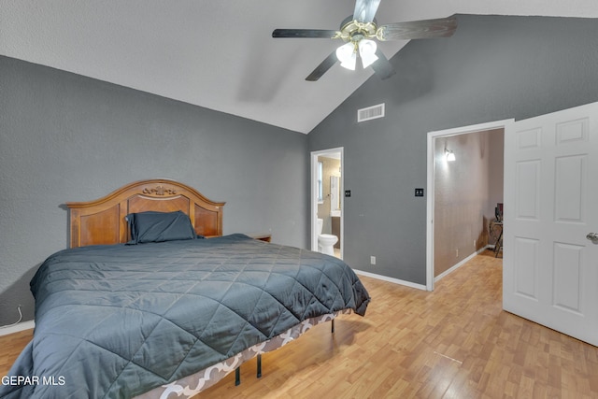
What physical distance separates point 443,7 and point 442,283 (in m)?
3.36

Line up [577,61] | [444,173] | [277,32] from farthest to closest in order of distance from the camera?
[444,173], [577,61], [277,32]

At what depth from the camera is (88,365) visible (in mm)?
951

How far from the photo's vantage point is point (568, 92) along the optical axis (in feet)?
7.86

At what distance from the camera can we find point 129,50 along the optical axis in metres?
2.54

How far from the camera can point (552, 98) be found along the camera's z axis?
248cm

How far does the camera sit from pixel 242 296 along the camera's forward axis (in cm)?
146

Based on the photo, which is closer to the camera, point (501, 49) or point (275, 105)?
point (501, 49)

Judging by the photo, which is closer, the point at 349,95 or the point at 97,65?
the point at 97,65

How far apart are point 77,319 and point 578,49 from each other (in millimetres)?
4105

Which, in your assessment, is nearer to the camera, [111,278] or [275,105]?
[111,278]

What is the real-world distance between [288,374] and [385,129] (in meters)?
3.24

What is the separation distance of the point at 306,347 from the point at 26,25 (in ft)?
11.4

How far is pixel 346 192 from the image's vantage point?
14.0ft

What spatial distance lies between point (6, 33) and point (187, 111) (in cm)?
158

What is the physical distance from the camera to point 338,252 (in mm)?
5469

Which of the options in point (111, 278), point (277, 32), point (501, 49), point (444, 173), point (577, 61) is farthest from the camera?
point (444, 173)

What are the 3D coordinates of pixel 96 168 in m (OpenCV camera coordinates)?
(-2.12, -0.32, 2.72)

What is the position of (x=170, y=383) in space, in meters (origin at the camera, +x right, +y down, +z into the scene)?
(-0.58, 0.83, 1.17)

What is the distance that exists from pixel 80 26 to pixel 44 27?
0.26 meters

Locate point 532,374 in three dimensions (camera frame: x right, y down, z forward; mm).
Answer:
(1568, 1175, 1745)

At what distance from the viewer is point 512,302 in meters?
2.66

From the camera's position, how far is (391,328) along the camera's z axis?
7.79ft
